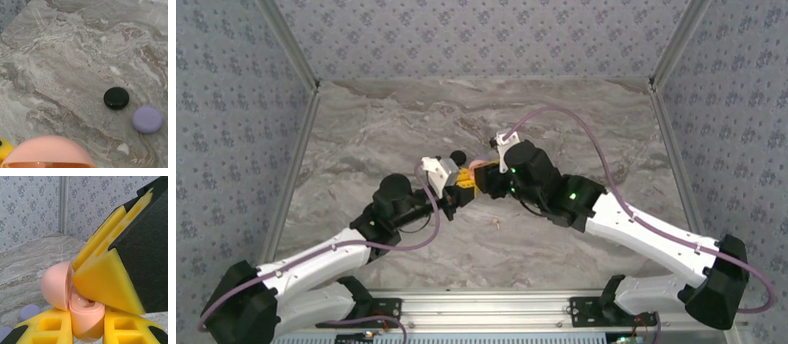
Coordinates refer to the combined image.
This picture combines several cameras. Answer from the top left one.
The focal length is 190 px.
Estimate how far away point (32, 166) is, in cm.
9.3
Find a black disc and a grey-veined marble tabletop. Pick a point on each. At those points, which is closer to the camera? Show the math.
Black disc: at (116, 97), depth: about 36.7 cm
Grey-veined marble tabletop: at (66, 53), depth: about 50.2 cm
Depths: 36.7 < 50.2
Closer: black disc
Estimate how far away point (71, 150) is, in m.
0.09
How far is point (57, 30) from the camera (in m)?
0.56
